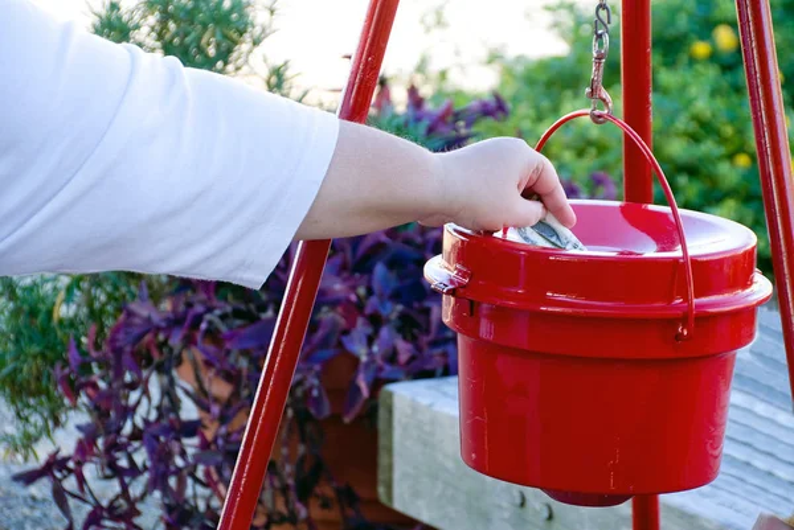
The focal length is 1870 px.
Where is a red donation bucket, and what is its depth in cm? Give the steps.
Position in the image: (600, 349)
Edges: (462, 410), (766, 280)
Span in the image = sqrt((766 - 462)^2 + (410 - 280)^2) = 331 px
Physical span: about 25.4 cm
Depth = focal length * physical span / span in the image = 1870 * 25.4 / 331 = 143.5 cm
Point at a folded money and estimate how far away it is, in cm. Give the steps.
Position in the image: (545, 234)
Edges: (499, 231), (586, 249)
Span in the image = sqrt((586 - 499)^2 + (249 - 231)^2) = 89 px
Physical span: about 7.1 cm
Depth = focal length * physical span / span in the image = 1870 * 7.1 / 89 = 149.2 cm
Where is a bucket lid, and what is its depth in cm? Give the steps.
Position in the image: (609, 266)
Edges: (426, 268), (754, 263)
Span in the image = sqrt((754 - 426)^2 + (268 - 263)^2) = 328 px
Physical span: about 25.1 cm
Depth = focal length * physical span / span in the image = 1870 * 25.1 / 328 = 143.1 cm
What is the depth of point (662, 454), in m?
1.440
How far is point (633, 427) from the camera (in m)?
1.431
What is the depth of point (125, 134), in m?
1.243
